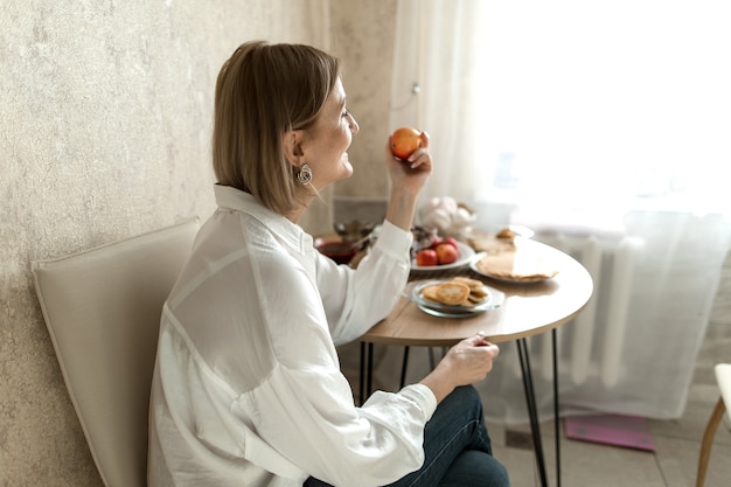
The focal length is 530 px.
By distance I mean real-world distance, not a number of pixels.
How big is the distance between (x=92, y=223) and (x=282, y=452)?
52 centimetres

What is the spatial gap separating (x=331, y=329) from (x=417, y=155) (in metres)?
0.47

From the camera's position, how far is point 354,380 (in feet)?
7.59

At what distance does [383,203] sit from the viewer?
7.07 feet

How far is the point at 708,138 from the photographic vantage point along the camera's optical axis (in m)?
1.70

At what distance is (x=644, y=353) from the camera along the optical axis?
190cm

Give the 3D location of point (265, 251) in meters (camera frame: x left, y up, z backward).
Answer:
(0.16, -0.01, -0.82)

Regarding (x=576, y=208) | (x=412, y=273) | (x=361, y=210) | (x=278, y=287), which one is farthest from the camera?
(x=361, y=210)

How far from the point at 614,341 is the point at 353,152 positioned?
1.21 meters

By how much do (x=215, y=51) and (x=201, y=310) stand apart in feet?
2.82

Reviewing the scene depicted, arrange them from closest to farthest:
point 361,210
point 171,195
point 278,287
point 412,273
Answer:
point 278,287 < point 171,195 < point 412,273 < point 361,210

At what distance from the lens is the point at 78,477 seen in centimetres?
90

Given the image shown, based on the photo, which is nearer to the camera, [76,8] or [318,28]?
[76,8]

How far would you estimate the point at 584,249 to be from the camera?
1.85m

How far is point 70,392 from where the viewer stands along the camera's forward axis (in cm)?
82

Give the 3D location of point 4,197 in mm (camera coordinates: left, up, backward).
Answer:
(509, 64, -743)

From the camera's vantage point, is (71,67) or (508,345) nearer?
(71,67)

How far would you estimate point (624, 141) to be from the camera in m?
1.77

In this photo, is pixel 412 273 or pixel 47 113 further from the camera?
pixel 412 273

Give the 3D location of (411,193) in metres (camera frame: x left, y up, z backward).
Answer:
(-0.11, 0.12, -1.28)

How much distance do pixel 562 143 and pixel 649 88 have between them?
309 mm

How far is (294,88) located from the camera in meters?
0.87

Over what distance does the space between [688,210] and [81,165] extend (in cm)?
178
